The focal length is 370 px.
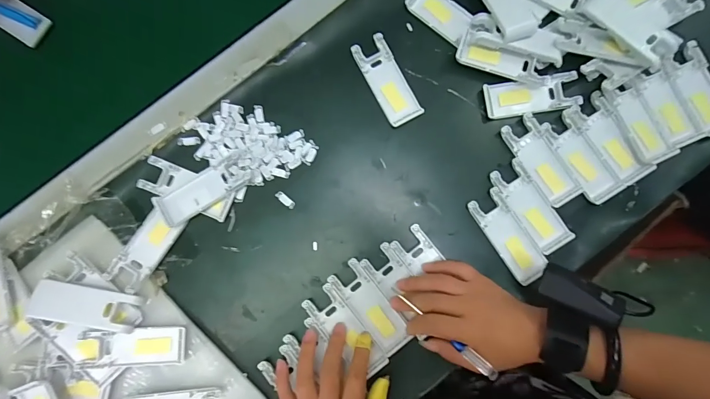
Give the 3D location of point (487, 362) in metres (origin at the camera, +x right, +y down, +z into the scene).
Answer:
(0.127, 0.155, 0.356)

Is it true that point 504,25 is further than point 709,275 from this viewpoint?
No

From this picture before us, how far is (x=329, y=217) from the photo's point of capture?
42.6 cm

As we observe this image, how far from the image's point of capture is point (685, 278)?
1068mm

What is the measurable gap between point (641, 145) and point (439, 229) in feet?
0.79

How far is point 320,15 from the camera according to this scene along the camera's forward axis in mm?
442

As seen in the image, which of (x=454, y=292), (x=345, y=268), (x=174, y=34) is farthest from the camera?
(x=174, y=34)

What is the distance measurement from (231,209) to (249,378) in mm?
189

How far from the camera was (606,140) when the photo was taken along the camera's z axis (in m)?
0.42

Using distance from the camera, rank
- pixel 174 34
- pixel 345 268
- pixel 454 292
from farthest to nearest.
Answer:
pixel 174 34 > pixel 345 268 > pixel 454 292

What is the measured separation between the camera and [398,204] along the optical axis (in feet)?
1.39

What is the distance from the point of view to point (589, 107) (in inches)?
16.55

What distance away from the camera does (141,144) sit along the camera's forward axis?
1.399 ft

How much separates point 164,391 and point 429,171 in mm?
377

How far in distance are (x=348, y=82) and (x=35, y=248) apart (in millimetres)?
400

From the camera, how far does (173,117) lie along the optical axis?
0.43m

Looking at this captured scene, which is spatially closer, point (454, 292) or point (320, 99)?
point (454, 292)

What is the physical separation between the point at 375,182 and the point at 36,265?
0.39 m

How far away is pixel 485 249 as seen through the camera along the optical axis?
1.361 ft

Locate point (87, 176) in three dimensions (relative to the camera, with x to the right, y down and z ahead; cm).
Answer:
(-31.4, -2.7, 43.6)

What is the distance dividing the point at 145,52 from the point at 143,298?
86.0cm

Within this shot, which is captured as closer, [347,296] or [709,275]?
[347,296]

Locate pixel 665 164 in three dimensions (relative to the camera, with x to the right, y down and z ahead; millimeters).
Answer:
(334, -38, 400)
